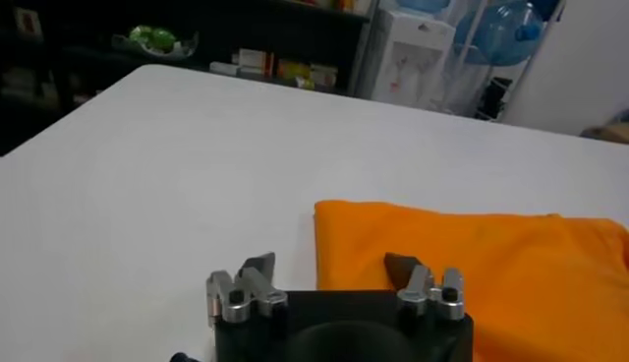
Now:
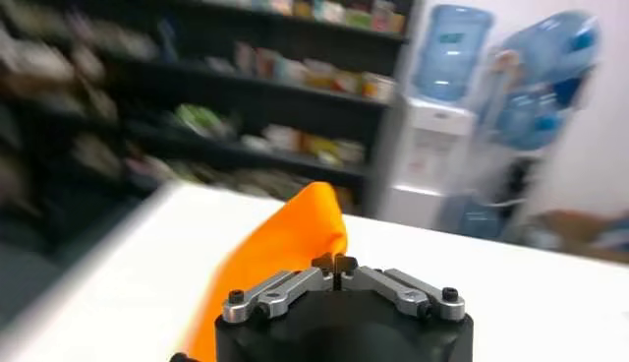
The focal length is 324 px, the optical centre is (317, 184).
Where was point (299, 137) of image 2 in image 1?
[269, 60]
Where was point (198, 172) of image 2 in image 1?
hidden
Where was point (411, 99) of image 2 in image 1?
[390, 10]
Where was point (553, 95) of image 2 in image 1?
[530, 6]
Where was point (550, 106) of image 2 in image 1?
[532, 15]
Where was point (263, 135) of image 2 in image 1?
[232, 61]
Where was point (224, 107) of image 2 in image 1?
[180, 27]
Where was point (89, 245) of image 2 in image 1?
hidden
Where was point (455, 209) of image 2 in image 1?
hidden
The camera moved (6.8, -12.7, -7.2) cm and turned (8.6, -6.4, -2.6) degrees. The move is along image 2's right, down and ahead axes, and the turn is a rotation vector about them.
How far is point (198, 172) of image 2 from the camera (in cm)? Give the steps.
Same point in image 1: hidden, so can't triangulate
Depth ≈ 197.8 cm
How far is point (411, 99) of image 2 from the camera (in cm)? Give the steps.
Same point in image 1: (390, 10)
Lens distortion: small
Without the rotation = (390, 10) rotated by (-8.6, 6.4, 2.6) degrees = (430, 68)
Shift in y = 68 - 99 = -31 px
Pixels from centre = 68 - 184 = -116 px
Depth = (focal length * move down - pixels from centre * move ahead) / shift = (324 * (-12.7) - (-116) * (-7.2)) / (-31) = (-4114.8 - 835.2) / (-31) = -4950 / (-31) = 159.7 cm
